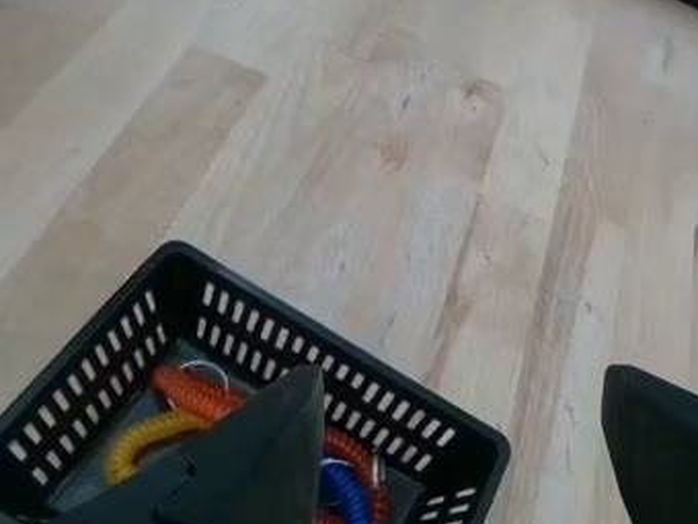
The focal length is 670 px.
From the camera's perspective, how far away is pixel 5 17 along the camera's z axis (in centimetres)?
37.6

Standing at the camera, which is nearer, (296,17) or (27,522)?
(27,522)

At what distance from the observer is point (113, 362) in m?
0.26

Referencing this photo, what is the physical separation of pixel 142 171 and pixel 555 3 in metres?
0.34

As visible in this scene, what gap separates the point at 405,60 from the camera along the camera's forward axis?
0.43 meters

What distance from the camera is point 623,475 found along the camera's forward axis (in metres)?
0.10

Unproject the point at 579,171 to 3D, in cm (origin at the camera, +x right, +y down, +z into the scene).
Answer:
(14.7, -5.7, 41.3)

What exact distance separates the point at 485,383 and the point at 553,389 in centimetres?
3.6

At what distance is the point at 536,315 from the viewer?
0.35m

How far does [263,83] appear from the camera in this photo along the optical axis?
1.288 feet

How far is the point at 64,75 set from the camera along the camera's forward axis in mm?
364

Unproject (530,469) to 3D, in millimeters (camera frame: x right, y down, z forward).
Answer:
(84, 96, 301)

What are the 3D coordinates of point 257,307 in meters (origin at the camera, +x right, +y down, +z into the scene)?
(-0.035, 0.017, 0.260)

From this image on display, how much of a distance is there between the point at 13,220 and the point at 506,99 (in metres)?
0.30

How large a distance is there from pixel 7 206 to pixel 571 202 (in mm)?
303

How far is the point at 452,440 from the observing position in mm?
255

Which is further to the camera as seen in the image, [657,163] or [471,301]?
[657,163]

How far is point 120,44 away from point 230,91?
0.219ft

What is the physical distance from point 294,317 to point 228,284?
0.03 metres

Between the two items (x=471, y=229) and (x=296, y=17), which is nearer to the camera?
(x=471, y=229)

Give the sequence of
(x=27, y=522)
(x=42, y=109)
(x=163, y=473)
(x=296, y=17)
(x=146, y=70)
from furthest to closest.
1. (x=296, y=17)
2. (x=146, y=70)
3. (x=42, y=109)
4. (x=27, y=522)
5. (x=163, y=473)

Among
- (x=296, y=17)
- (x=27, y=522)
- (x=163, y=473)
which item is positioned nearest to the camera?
(x=163, y=473)

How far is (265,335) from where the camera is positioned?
0.27m
